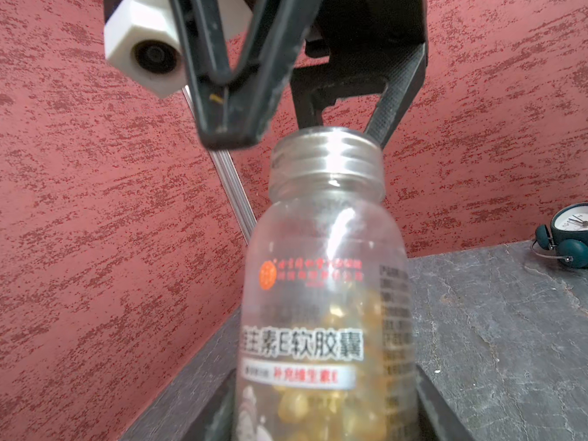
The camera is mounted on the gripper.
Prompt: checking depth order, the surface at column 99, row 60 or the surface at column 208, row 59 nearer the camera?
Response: The surface at column 208, row 59.

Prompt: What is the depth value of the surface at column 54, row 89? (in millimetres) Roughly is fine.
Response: Approximately 493 mm.

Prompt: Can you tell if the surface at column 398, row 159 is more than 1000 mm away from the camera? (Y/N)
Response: N.

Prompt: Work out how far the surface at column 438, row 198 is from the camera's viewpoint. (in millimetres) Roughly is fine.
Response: Approximately 578 mm.

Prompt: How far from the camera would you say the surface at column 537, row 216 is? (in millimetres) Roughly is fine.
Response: Approximately 510 mm.

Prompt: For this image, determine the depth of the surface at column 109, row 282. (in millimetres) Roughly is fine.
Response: Approximately 508 mm.

